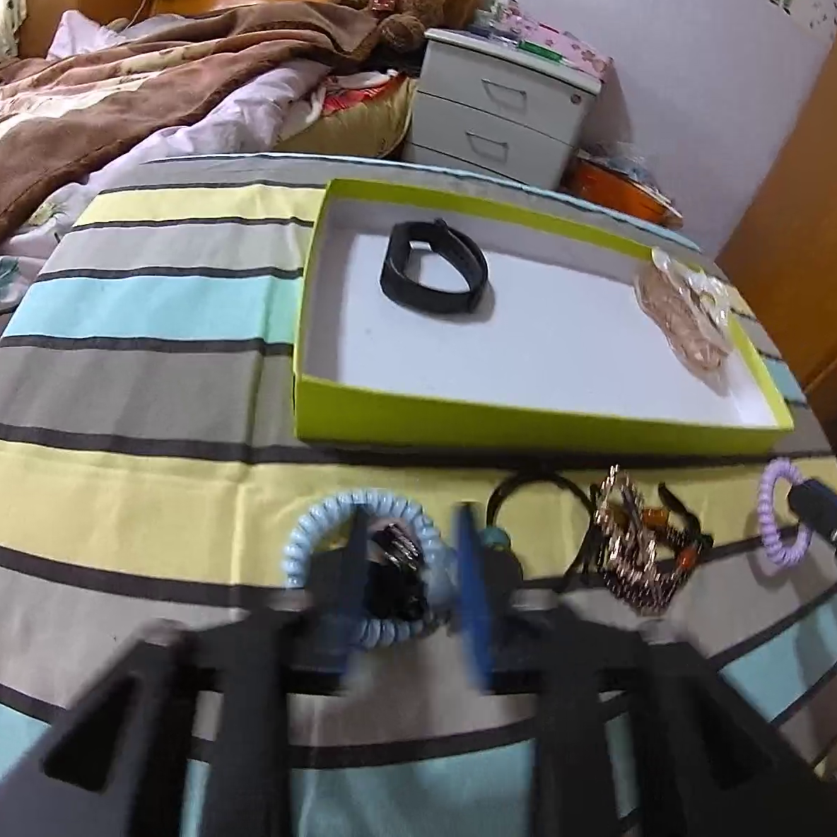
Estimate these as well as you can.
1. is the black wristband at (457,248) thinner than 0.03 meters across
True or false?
false
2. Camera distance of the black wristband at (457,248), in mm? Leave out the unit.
229
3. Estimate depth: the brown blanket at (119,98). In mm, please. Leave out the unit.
516
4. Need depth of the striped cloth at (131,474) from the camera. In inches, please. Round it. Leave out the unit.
5
